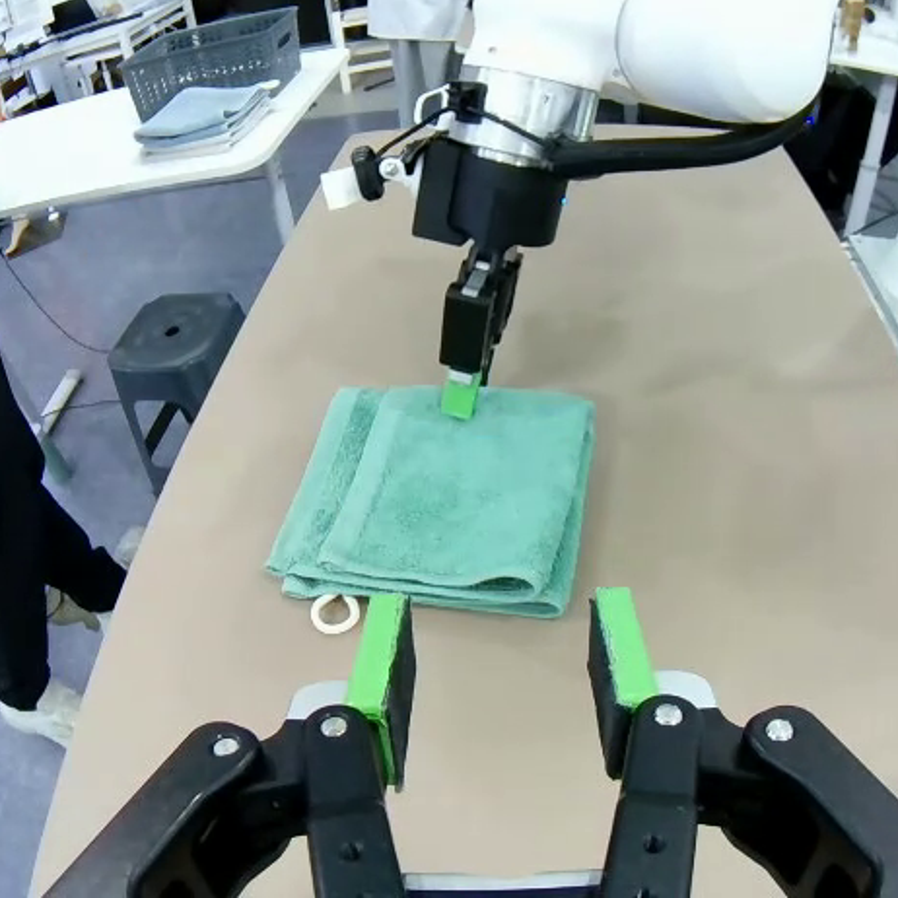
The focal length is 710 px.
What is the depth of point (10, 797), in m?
1.089
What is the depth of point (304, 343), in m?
0.598
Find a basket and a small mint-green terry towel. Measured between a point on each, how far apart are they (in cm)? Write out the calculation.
Basket: at (245, 51), depth ~ 102.4 cm
Small mint-green terry towel: at (422, 504), depth ~ 47.2 cm
Gap in the image plane ~ 80.8 cm
Depth gap = 102.4 - 47.2 = 55.2 cm
Straight-line distance = sqrt(gap in the image plane**2 + depth gap**2) = sqrt(80.8**2 + 55.2**2) = 97.9 cm
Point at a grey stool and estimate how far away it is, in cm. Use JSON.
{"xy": [168, 354], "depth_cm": 133.9}
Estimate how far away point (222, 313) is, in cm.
142.1
